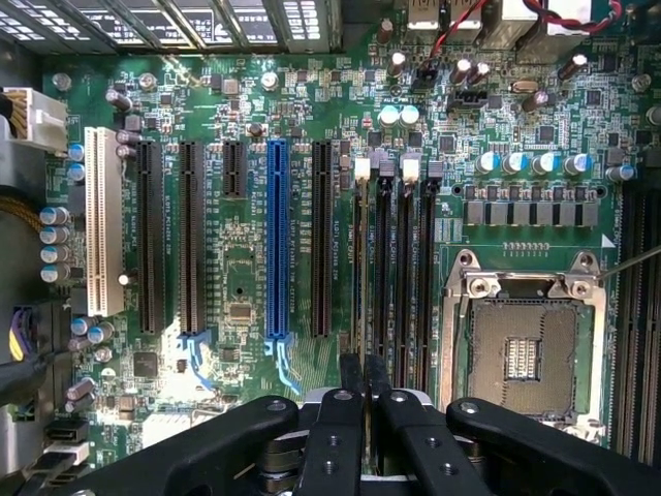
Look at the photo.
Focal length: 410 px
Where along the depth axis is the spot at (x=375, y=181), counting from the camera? The depth is 7.4 inches.
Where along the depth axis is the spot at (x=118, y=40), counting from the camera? The depth is 7.2 inches.
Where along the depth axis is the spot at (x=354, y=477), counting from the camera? The depth is 2.9 inches.
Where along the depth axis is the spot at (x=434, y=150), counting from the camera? The depth is 7.5 inches.
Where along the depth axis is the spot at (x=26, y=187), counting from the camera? The depth is 7.5 inches.
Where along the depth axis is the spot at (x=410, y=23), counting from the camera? The depth is 6.8 inches.
